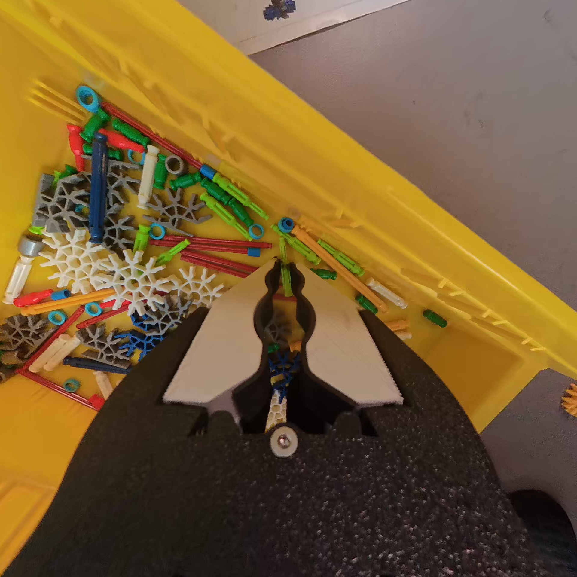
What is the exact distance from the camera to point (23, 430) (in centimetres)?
14.2

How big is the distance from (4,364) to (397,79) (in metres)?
0.294

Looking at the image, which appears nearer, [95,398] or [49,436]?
[49,436]

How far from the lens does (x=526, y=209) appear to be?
0.161 metres

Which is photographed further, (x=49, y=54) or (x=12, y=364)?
(x=12, y=364)

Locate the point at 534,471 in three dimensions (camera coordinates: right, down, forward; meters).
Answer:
(0.234, 0.174, 0.230)

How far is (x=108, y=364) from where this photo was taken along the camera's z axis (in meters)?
0.159

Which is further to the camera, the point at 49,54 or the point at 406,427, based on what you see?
the point at 49,54

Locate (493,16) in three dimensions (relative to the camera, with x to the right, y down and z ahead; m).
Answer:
(0.110, -0.146, 0.130)

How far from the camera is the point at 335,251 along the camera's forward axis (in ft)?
0.494

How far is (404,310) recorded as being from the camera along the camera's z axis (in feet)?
0.561

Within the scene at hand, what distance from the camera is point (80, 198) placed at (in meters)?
0.128

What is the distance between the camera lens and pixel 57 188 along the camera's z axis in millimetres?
123

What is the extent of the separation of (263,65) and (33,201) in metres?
0.141

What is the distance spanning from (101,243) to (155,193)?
0.041m

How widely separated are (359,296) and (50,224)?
0.592ft

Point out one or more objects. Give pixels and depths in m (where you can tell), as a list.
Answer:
- yellow bin (312,131): 0.049 m
- dark-blue rod (98,187): 0.124 m
- light-green rod (286,278)

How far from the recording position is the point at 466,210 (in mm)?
158
